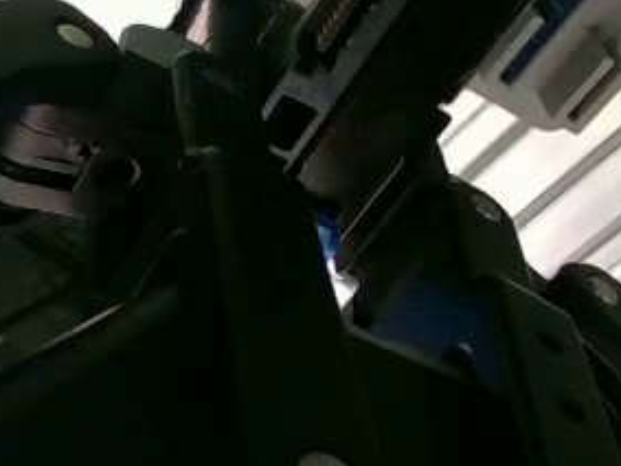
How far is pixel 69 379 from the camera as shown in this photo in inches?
2.83

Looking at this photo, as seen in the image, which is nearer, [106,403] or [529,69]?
[106,403]

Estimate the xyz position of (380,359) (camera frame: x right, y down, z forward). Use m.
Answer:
(0.007, 0.012, 0.091)

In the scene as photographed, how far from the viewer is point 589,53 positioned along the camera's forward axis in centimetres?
36.3

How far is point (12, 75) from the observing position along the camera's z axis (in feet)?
0.31

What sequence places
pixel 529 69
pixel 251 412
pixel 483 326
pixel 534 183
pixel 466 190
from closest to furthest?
pixel 251 412
pixel 483 326
pixel 466 190
pixel 529 69
pixel 534 183

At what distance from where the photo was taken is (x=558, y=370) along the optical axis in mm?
95

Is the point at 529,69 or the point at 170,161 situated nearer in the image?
the point at 170,161

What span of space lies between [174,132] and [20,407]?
0.05 metres

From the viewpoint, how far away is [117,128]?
107 millimetres

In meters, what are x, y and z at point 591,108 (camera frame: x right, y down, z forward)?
(0.116, -0.052, 0.365)

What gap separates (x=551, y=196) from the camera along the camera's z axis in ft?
1.42

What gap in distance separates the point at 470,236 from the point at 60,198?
5.3 cm

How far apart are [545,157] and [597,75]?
69 millimetres

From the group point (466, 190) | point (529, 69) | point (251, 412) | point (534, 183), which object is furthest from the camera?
point (534, 183)

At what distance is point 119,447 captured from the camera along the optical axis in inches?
2.74

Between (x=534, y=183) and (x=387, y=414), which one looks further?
(x=534, y=183)

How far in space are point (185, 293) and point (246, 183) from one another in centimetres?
1.4

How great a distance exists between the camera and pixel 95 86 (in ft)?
0.34

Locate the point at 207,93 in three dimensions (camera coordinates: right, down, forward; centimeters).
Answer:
(-1.3, -1.8, 11.0)

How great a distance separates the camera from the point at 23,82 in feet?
0.31

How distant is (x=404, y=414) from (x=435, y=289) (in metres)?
0.03
